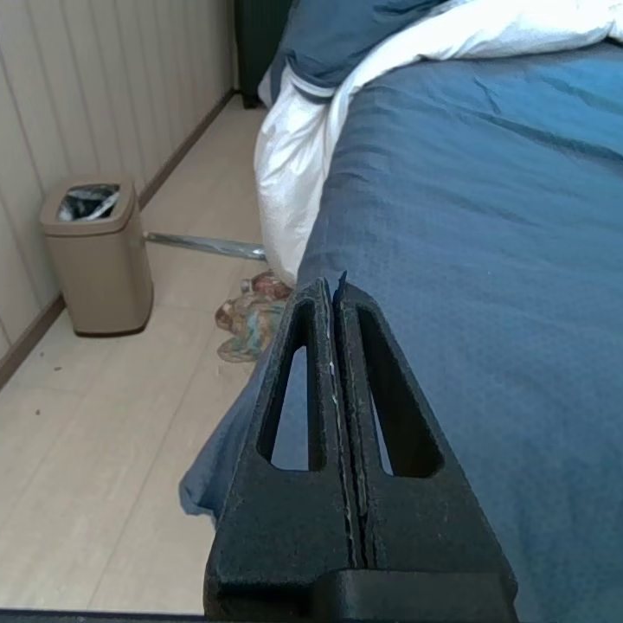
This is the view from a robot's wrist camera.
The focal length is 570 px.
the bin vs the blue-grey sheet at pixel (578, 210) closest = the blue-grey sheet
longest side of the bin = 29.7 centimetres
width of the bin in scene = 16.0 centimetres
